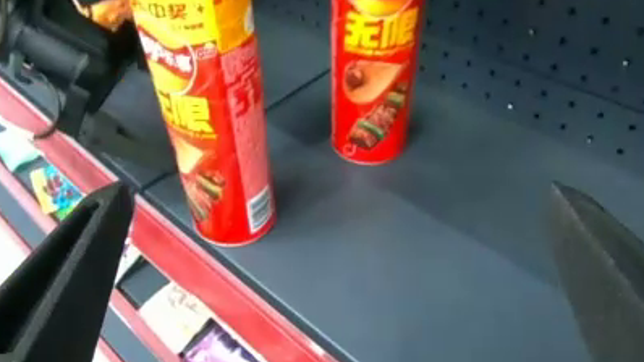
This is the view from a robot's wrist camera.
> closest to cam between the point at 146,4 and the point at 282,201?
the point at 146,4
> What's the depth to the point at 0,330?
0.079 m
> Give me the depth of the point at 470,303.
0.360 m
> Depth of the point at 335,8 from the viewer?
0.384 m
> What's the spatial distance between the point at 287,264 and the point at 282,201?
0.066 m
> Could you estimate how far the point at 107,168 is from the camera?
0.475 m
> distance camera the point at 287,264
0.387 m
